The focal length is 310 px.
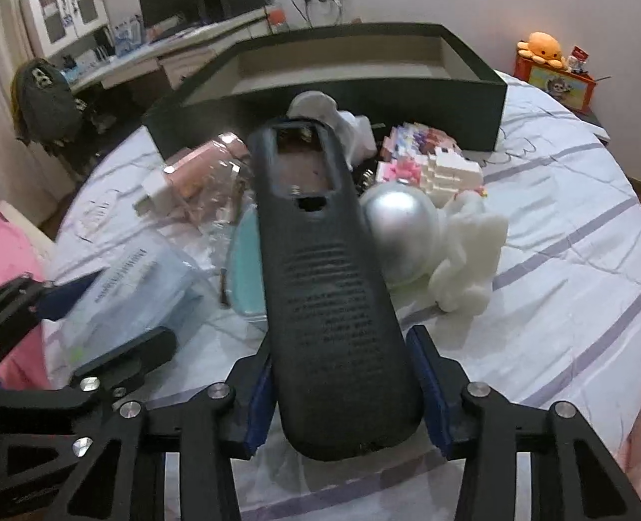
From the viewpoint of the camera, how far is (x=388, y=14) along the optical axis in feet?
3.312

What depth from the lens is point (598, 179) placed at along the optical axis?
16.3cm

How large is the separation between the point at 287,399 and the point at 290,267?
0.043 meters

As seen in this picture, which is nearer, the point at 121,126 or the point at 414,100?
the point at 414,100

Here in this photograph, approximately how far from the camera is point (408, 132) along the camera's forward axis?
17.6cm

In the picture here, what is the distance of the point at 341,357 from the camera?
0.089 m

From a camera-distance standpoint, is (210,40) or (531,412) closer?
(531,412)

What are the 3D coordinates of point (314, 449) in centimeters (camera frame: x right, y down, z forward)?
(-0.3, 5.5, 7.8)

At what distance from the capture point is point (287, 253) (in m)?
0.105

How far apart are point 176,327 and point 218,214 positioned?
0.223ft

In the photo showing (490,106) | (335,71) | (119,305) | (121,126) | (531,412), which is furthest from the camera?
(121,126)

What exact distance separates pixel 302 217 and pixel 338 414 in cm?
6.8

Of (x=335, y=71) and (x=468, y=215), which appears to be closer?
(x=468, y=215)

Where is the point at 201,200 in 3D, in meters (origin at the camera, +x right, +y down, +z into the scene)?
(-0.072, -0.035, 0.172)

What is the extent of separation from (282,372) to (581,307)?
0.145 metres

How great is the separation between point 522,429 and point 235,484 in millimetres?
105

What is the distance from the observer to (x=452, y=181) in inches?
5.21

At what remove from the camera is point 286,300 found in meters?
0.098

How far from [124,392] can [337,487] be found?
0.297ft

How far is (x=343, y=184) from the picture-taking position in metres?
0.121

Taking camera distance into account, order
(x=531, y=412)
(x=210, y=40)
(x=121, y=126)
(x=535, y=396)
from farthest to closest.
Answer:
(x=121, y=126)
(x=210, y=40)
(x=535, y=396)
(x=531, y=412)

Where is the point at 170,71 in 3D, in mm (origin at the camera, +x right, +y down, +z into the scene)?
(-651, -787, 1011)

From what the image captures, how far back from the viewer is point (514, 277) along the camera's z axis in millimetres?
132
